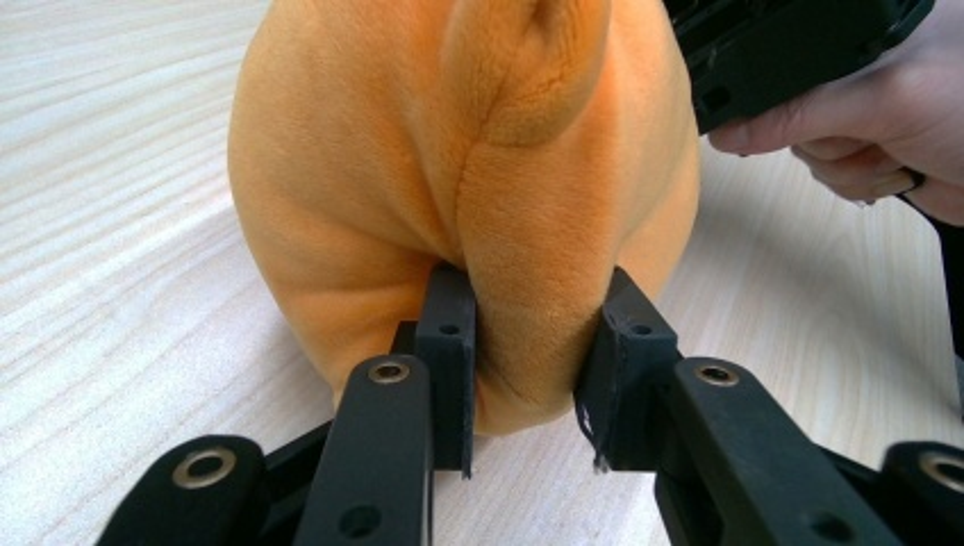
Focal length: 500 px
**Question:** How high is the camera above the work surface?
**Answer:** 14.3 centimeters

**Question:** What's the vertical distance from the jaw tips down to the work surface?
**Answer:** 5.6 centimeters

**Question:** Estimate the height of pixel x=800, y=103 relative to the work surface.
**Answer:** 8.3 centimeters

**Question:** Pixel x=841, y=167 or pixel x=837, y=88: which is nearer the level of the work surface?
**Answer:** pixel x=841, y=167

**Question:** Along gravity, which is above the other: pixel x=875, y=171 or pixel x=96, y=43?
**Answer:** pixel x=875, y=171

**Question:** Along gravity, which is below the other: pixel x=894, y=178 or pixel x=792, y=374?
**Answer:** pixel x=792, y=374

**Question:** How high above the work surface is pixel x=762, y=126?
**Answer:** 7.3 centimeters

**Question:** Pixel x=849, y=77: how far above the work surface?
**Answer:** 9.5 centimeters

